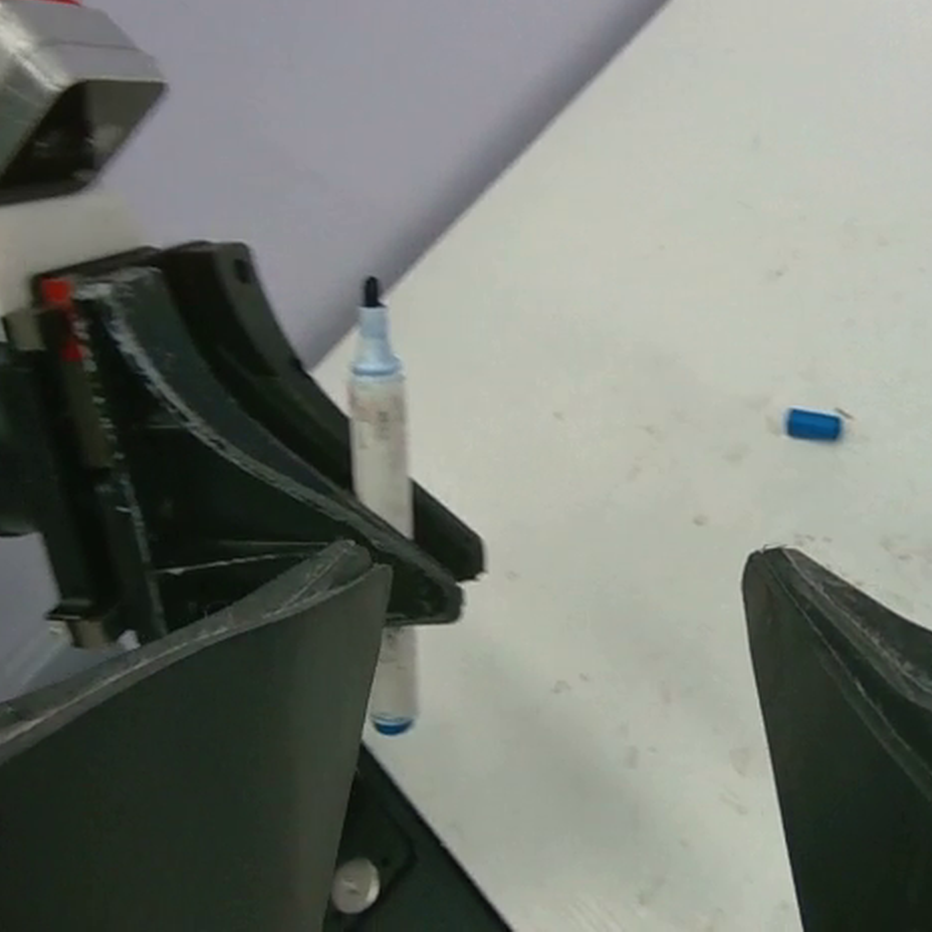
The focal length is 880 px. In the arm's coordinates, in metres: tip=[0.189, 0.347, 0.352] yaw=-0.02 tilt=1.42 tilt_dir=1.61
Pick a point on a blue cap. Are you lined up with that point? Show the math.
Blue cap: pixel (814, 422)
Going straight down, the gripper lands at: (825, 825)
Gap right in the image ~ 0.028 m
Gap up in the image ~ 0.224 m
Image right, in the arm's axes = (cos(yaw), sin(yaw)) = (cos(-0.02), sin(-0.02)) = (1.000, -0.020)
Image up, in the arm's axes = (-sin(yaw), cos(yaw)) = (0.020, 1.000)
Move = gap right * image right + gap up * image up = 0.028 * (1.000, -0.020) + 0.224 * (0.020, 1.000) = (0.032, 0.223) m
Target = tip + move = (0.189, 0.347) + (0.032, 0.223) = (0.221, 0.570) m
Distance to move = sqrt(0.032**2 + 0.223**2) = 0.225 m
Lined up (within 0.02 m)? 0.225 >= 0.02, so no
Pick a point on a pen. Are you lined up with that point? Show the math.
Pen: pixel (382, 440)
Going straight down, the gripper lands at: (825, 825)
Gap right in the image ~ -0.067 m
Gap up in the image ~ 0.060 m
Image right, in the arm's axes = (cos(yaw), sin(yaw)) = (cos(-0.02), sin(-0.02)) = (1.000, -0.020)
Image up, in the arm's axes = (-sin(yaw), cos(yaw)) = (0.020, 1.000)
Move = gap right * image right + gap up * image up = -0.067 * (1.000, -0.020) + 0.060 * (0.020, 1.000) = (-0.066, 0.061) m
Target = tip + move = (0.189, 0.347) + (-0.066, 0.061) = (0.123, 0.408) m
Distance to move = sqrt((-0.066)**2 + 0.061**2) = 0.090 m
Lined up (within 0.02 m)? 0.090 >= 0.02, so no
